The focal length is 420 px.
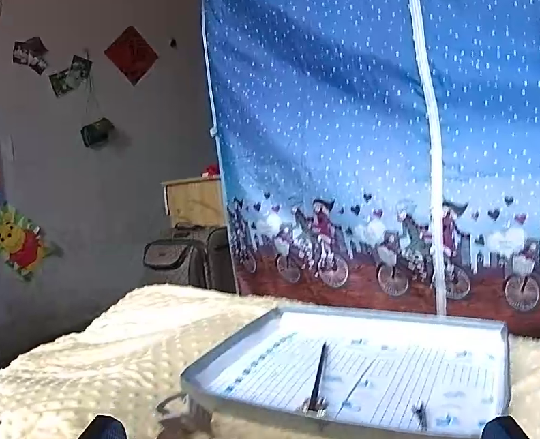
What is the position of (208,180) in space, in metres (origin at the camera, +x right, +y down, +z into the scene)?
(-0.263, -0.169, 1.786)

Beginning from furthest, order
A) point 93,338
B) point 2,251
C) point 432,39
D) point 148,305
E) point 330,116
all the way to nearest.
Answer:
point 2,251
point 330,116
point 432,39
point 148,305
point 93,338

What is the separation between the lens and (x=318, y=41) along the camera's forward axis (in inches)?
46.62

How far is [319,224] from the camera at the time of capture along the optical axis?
1.263 m

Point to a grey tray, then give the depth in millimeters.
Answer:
(331,430), 350 millimeters

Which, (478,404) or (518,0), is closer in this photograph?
(478,404)

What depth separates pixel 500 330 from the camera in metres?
0.479

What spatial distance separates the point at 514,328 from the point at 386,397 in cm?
75.3

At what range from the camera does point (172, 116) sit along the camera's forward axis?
2.883 meters

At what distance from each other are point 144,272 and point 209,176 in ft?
1.581

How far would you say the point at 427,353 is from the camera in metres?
0.497

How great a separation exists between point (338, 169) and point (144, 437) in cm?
95.7

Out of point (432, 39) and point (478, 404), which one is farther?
point (432, 39)

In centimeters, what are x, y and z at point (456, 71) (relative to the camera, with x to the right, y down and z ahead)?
(45.9, -39.7, 95.3)

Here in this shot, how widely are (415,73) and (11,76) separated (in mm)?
2060

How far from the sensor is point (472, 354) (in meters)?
0.470

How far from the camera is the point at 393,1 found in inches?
40.30

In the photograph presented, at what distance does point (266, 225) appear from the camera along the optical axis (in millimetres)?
1398

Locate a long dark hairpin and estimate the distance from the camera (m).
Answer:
[318, 376], 0.455 m

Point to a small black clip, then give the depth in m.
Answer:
(420, 413), 0.371 m

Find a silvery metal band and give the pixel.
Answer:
(180,420)
